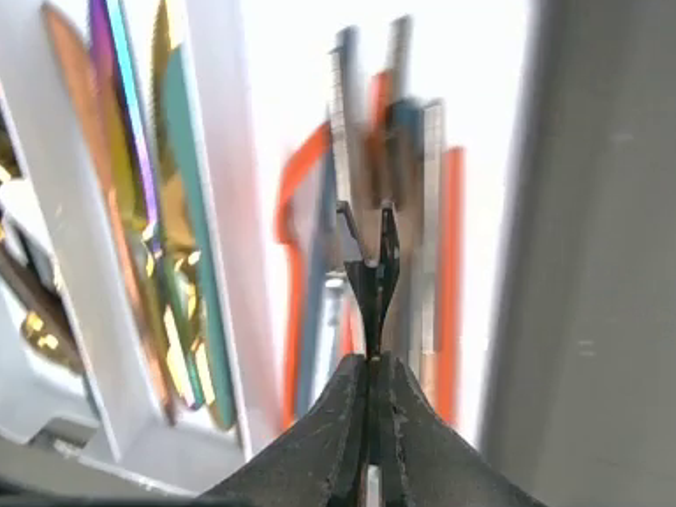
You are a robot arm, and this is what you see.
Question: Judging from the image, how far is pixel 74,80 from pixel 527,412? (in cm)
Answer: 22.4cm

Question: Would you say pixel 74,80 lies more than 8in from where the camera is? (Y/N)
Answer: Y

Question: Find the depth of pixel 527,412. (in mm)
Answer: 284mm

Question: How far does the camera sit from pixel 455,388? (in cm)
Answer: 28.5cm

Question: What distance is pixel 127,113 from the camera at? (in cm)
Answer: 27.1cm

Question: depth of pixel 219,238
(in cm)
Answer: 25.3cm

